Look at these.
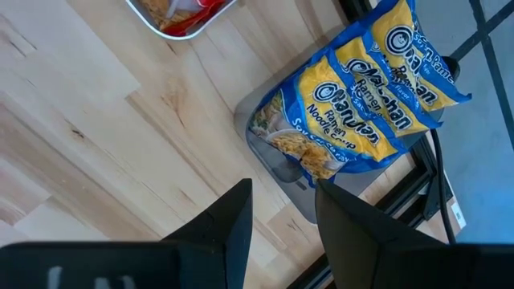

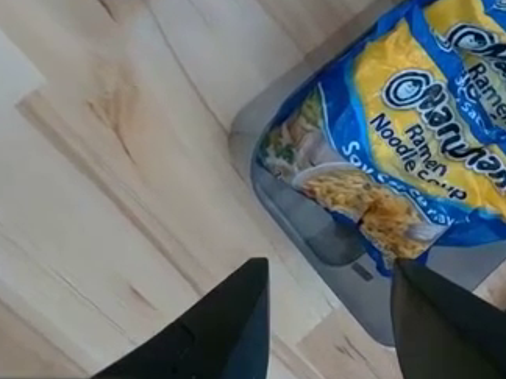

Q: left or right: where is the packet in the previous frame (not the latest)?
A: right
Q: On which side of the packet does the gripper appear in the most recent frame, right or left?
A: left
